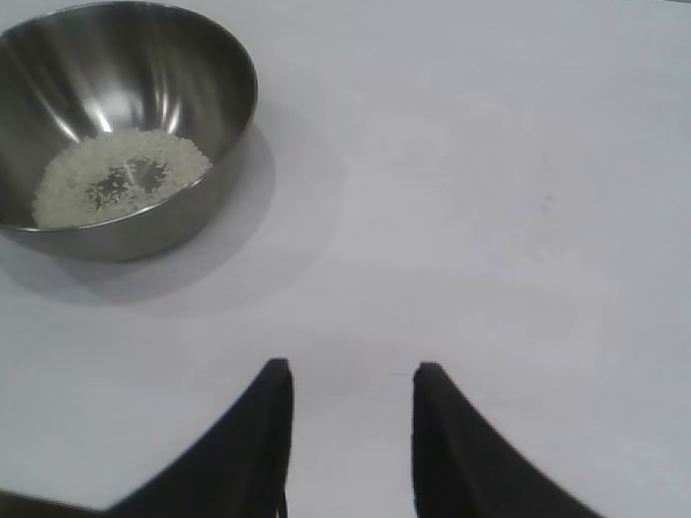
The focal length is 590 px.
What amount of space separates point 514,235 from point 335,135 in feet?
0.409

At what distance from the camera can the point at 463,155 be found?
354mm

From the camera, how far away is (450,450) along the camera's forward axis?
0.088 metres

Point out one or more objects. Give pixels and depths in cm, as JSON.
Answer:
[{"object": "rice", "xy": [121, 176], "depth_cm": 34.0}]

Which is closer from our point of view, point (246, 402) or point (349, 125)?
point (246, 402)

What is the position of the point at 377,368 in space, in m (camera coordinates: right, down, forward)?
(0.015, 0.051, 0.278)

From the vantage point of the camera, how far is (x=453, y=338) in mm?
286

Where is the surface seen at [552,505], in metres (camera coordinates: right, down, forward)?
(0.026, 0.030, 0.074)

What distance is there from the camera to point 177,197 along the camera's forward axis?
0.261 meters

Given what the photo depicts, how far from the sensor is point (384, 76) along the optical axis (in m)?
0.395

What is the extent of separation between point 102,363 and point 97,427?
0.100 feet

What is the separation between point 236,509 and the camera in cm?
7.1

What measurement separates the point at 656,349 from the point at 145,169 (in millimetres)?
285

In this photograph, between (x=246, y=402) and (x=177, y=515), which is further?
(x=246, y=402)

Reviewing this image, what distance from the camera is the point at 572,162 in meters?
0.350

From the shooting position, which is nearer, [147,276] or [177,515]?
[177,515]

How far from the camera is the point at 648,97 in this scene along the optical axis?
1.252 ft

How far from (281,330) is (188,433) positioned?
62 millimetres
